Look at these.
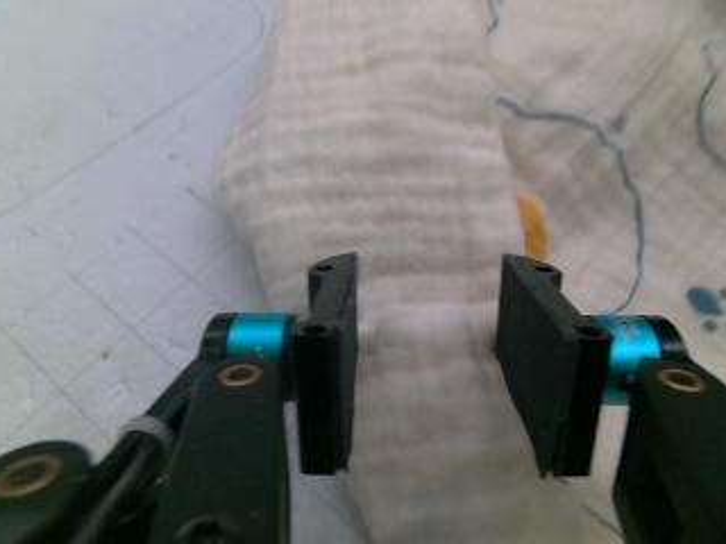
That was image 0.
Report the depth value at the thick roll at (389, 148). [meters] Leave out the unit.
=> 0.105
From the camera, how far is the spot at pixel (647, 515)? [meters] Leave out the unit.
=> 0.061
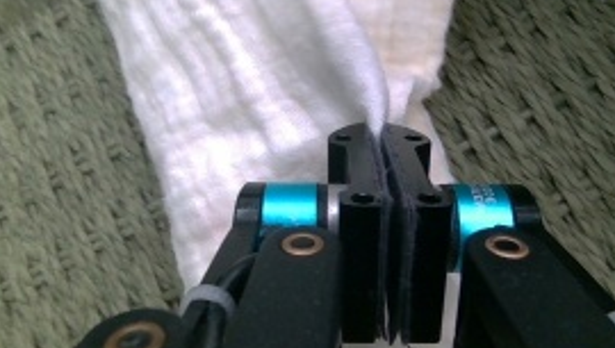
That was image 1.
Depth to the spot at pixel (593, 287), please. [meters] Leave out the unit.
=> 0.066
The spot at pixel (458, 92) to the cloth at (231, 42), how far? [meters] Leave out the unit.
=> 0.065
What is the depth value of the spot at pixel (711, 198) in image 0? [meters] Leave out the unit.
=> 0.149
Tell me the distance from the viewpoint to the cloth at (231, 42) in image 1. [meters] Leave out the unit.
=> 0.121
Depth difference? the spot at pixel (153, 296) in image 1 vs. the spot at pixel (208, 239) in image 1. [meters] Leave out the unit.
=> 0.025
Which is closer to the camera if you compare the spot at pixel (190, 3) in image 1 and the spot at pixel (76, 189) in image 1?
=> spot at pixel (190, 3) in image 1
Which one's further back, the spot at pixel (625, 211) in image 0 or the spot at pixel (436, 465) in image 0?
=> spot at pixel (625, 211) in image 0
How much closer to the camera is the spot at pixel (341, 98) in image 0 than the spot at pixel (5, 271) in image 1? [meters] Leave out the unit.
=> 0.043
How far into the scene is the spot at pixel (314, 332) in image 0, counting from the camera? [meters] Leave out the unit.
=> 0.071
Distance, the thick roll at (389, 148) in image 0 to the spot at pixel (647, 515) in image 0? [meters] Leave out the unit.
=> 0.079
